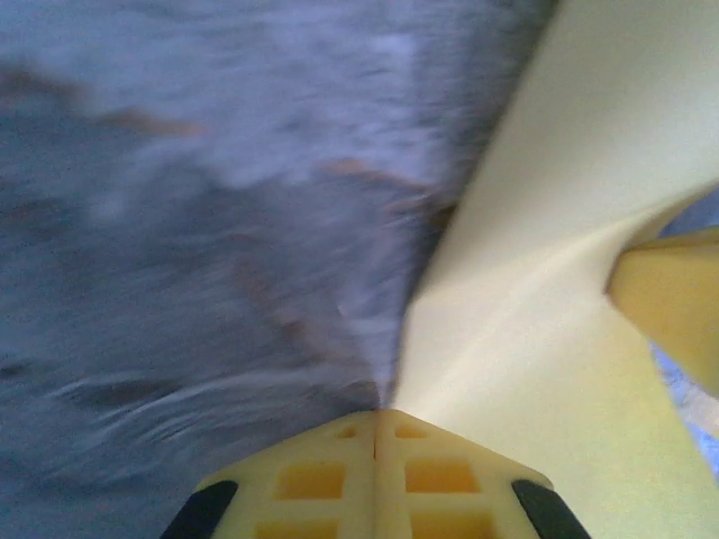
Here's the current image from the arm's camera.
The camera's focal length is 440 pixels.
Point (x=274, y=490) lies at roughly 62 millimeters from the camera.
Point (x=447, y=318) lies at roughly 90 millimeters from the camera.
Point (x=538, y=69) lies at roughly 78 millimeters from the camera.
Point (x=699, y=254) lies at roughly 105 millimeters from the camera.
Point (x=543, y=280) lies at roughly 102 millimeters from the camera.
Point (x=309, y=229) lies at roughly 66 millimeters from the camera.
